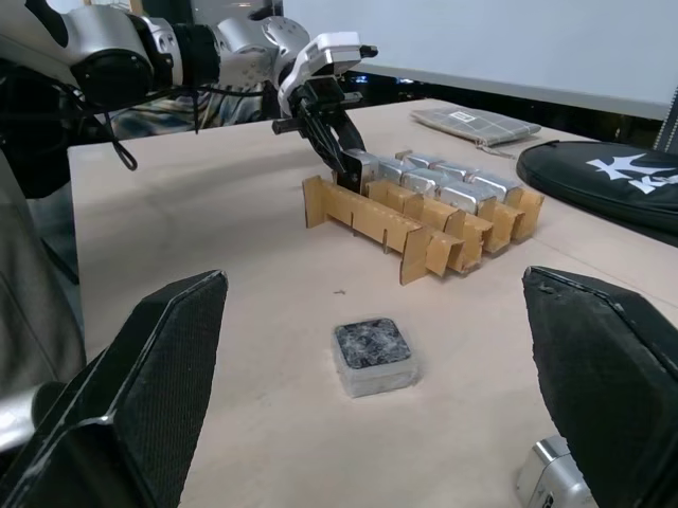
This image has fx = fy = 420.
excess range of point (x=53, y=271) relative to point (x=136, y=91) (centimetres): 43.8
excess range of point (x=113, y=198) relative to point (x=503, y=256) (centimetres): 11.9
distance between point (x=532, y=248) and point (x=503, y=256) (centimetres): 3.6
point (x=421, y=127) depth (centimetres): 76.0
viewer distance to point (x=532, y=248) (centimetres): 39.1
